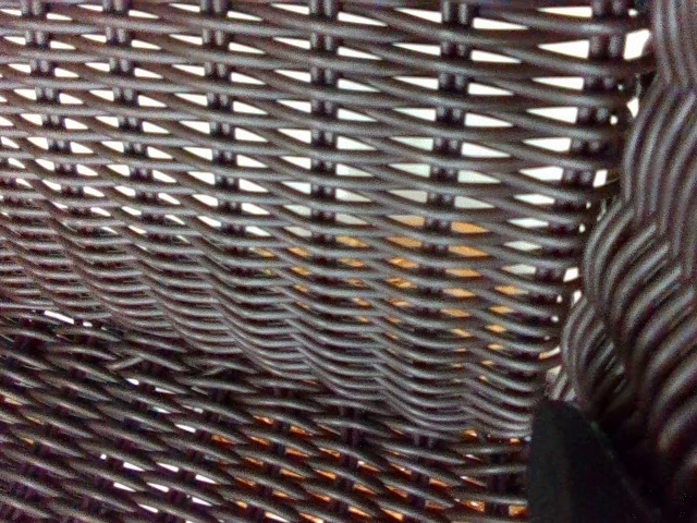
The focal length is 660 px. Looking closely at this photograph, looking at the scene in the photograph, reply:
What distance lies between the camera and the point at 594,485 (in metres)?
0.094

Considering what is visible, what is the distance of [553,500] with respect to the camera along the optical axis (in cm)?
9.4

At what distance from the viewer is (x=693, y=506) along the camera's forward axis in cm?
10.6

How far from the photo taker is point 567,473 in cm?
9.7
